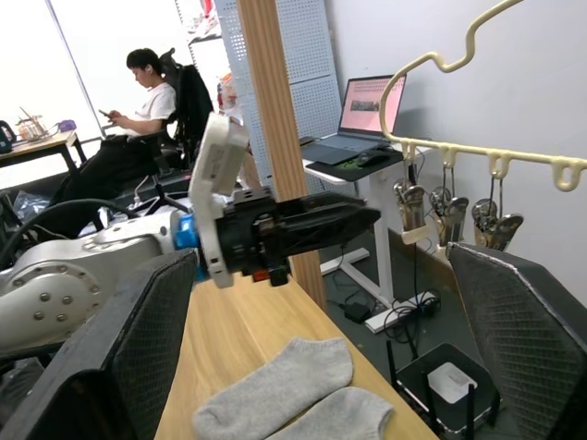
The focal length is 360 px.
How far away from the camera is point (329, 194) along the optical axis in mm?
286

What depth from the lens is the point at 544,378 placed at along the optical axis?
0.220ft

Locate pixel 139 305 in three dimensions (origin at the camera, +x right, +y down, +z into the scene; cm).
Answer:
(-3.0, 1.7, 7.0)

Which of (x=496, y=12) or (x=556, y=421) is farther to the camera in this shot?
(x=496, y=12)

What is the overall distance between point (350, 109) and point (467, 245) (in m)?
1.471

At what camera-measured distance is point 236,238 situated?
0.255 metres

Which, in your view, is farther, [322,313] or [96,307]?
[322,313]

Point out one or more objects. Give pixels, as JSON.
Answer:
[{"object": "seated person", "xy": [161, 103]}]

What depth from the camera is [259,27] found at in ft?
1.522

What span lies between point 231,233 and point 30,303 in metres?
0.133

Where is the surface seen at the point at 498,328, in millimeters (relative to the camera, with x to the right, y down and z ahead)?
(47, 25, 81)

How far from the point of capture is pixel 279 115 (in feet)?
1.657

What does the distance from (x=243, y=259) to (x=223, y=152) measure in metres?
0.078

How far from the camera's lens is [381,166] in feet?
3.633

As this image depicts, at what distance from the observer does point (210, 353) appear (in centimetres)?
46.7

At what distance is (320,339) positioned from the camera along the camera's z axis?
448 mm

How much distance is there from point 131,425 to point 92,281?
0.657ft
